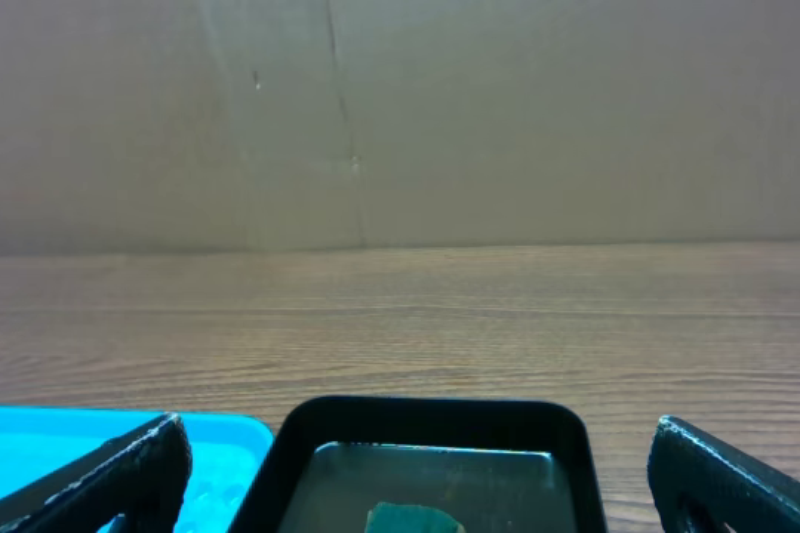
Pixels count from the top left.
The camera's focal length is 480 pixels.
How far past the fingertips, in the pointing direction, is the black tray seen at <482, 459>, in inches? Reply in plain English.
For the fingertips to be even with the black tray seen at <482, 459>, the arm must advance 6.5 in.

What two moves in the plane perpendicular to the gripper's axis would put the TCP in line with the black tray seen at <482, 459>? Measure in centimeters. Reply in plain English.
To line the gripper up with the black tray seen at <482, 459> in its own frame, it should move 4.3 cm right and 17.9 cm down.

